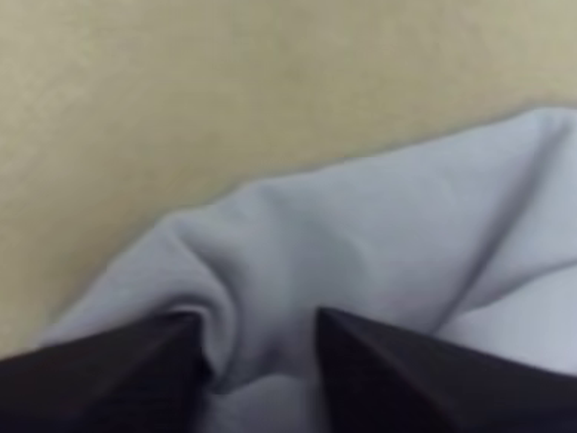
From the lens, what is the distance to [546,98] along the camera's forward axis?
15.5cm

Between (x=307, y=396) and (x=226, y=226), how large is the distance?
0.045 meters

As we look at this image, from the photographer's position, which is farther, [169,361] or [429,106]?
[429,106]

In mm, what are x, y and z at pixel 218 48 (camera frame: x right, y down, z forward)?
(-18, -45, 131)

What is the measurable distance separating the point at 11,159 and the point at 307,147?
0.077 metres

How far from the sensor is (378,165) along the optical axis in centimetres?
13.2

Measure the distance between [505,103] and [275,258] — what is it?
0.299ft

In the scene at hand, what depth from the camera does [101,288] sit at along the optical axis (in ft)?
0.365

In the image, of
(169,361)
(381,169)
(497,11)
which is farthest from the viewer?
(497,11)

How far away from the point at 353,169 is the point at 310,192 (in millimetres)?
14

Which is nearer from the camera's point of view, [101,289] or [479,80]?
[101,289]

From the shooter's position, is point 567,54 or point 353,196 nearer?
point 353,196

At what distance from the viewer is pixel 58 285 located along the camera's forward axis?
0.115 meters

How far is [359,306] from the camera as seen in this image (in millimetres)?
125

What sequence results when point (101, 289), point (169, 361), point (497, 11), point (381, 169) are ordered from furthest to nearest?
point (497, 11), point (381, 169), point (101, 289), point (169, 361)

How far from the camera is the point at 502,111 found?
0.150m

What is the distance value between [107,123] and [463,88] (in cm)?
10.4

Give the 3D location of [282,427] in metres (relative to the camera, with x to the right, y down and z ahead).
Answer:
(-0.001, 0.050, 0.114)

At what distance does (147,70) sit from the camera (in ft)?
0.413

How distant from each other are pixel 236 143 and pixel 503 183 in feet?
0.254

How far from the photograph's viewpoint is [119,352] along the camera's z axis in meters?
0.073

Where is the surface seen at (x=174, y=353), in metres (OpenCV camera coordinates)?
(-0.020, 0.024, 0.086)

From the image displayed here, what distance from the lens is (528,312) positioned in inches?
5.36
